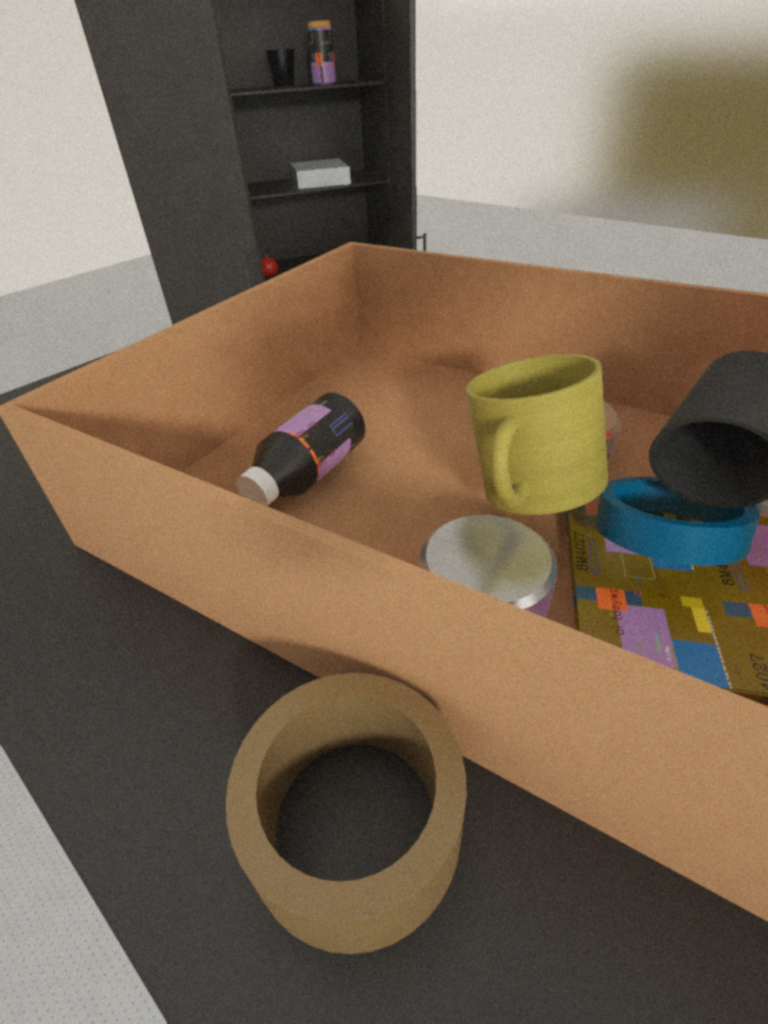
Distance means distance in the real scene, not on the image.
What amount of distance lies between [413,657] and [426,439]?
0.288m

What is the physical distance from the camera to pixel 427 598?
220 mm

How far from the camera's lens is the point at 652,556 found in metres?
0.328

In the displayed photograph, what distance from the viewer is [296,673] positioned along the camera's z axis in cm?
32.6

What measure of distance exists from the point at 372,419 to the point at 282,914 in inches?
16.19

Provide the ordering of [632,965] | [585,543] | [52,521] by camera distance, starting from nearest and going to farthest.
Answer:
[632,965], [585,543], [52,521]

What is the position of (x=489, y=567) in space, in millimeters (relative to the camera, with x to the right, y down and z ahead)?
(64, 34, 333)

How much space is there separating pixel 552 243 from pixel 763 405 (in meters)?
4.319

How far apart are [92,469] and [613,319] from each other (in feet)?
1.454

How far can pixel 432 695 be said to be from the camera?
264 mm

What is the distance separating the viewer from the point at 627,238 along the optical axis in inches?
159.18

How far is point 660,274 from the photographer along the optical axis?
134.77 inches

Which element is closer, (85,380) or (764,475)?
(764,475)

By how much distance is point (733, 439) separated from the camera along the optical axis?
36.4 centimetres

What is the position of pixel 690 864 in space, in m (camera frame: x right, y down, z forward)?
(0.130, 0.150, 0.232)

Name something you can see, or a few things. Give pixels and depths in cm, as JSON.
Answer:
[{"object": "cup", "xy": [719, 448], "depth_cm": 36.4}]

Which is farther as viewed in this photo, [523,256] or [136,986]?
[523,256]

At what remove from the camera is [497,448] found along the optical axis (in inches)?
12.37
